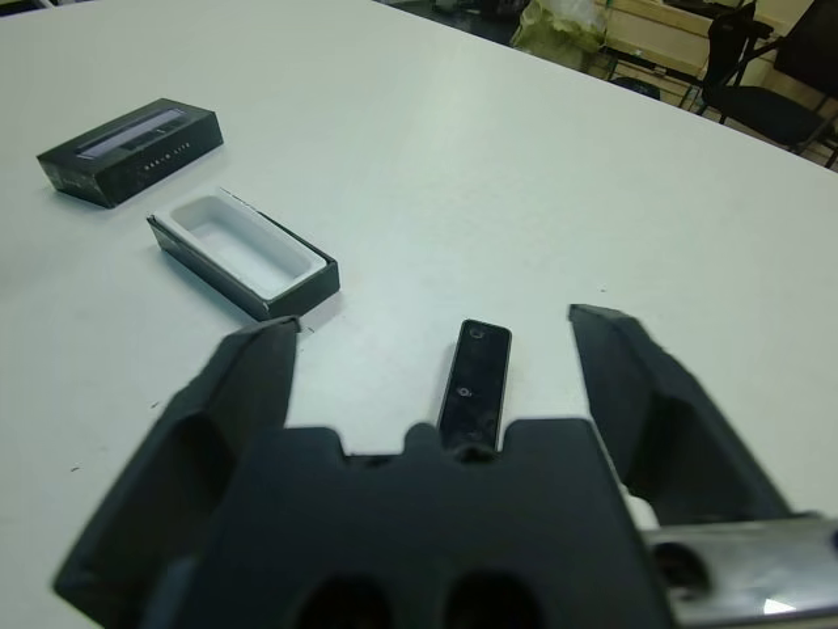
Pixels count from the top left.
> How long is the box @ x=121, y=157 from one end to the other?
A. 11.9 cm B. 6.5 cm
A
